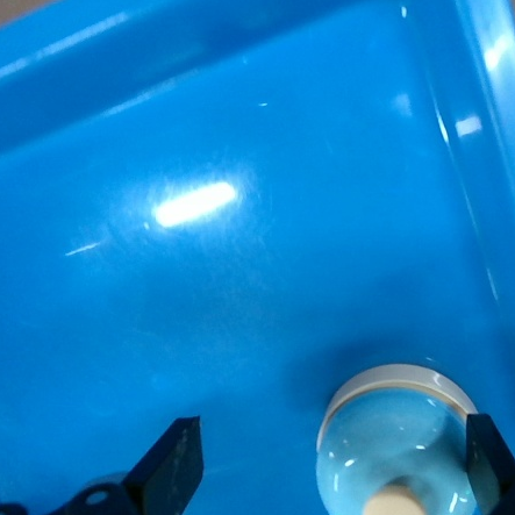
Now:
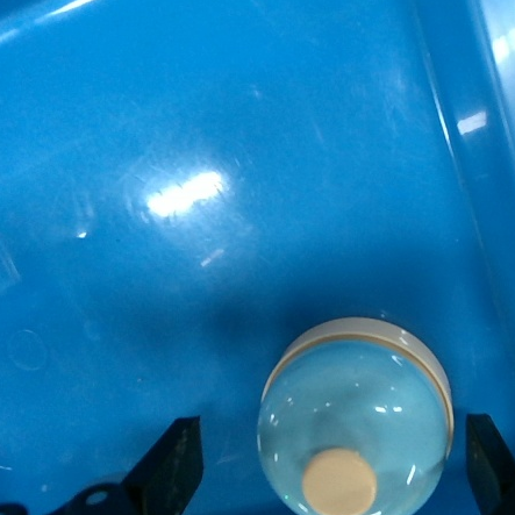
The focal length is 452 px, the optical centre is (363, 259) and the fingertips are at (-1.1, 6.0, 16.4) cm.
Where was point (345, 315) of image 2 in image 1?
[383, 363]
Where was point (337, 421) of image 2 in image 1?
[388, 460]
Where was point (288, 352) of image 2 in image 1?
[339, 399]
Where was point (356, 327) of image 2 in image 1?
[395, 376]
